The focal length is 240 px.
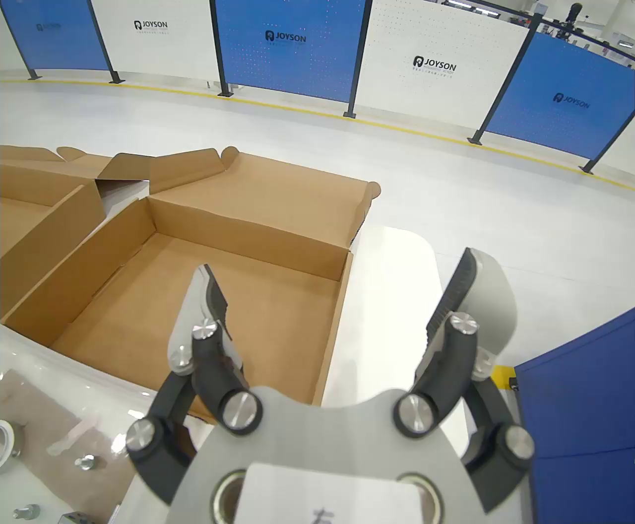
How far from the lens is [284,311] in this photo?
12.45 inches

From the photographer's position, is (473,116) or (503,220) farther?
(473,116)

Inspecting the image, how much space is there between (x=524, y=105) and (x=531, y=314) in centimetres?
229.0

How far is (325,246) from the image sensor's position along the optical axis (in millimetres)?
322

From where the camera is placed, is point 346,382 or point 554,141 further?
point 554,141

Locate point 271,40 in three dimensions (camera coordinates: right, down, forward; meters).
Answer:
(-0.536, -2.090, 2.281)

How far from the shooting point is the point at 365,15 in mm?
2017

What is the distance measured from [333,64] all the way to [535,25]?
177.1cm

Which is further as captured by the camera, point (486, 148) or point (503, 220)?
point (486, 148)

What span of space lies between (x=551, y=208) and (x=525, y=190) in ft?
0.844

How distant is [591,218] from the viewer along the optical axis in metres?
1.977

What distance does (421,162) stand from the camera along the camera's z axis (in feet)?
7.236

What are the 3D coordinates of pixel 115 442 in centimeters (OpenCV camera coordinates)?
(-20.3, 18.7, 20.3)

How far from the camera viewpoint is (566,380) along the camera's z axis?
63.0cm

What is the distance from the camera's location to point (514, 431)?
6.3 cm

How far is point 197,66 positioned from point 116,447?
3.538 metres

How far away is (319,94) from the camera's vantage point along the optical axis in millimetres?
2623
